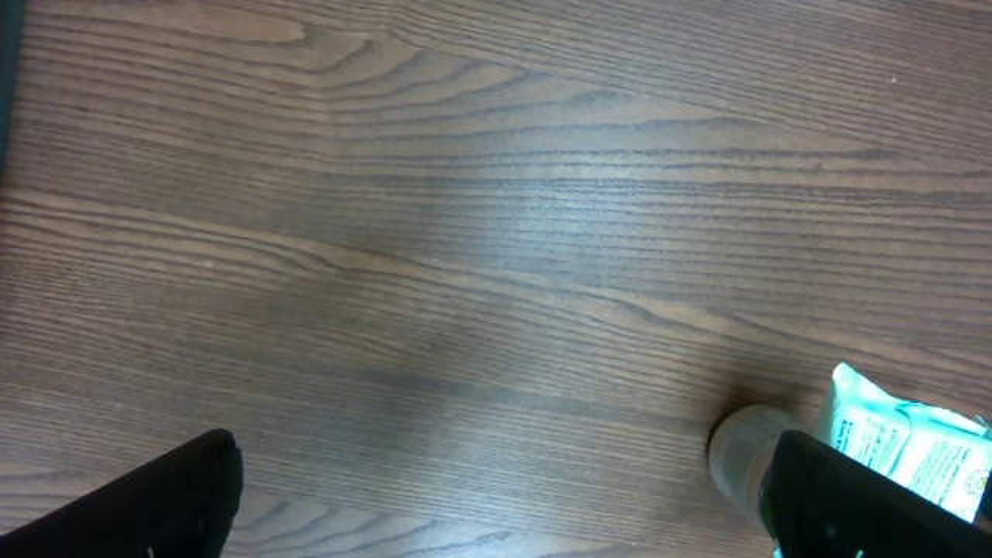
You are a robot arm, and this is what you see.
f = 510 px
Where does the packet located at (932, 470) sit, left or right, with respect to the gripper?
[a] left
[b] right
b

To point directly at the packet located at (932, 470), which way does the arm need to shift in the wrist camera view, upward or downward?
[a] down
[b] up
a

